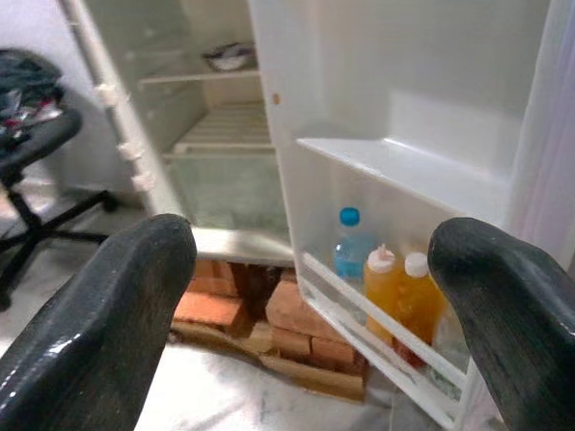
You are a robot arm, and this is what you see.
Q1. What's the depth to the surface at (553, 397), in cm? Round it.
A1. about 6 centimetres

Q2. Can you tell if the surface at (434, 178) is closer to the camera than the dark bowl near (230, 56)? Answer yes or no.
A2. yes

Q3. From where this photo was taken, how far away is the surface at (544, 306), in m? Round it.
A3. about 0.06 metres

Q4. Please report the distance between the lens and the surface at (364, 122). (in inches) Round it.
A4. about 20 inches

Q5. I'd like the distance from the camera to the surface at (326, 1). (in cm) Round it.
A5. about 46 centimetres

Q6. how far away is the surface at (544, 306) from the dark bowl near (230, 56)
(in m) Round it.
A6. about 0.78 metres

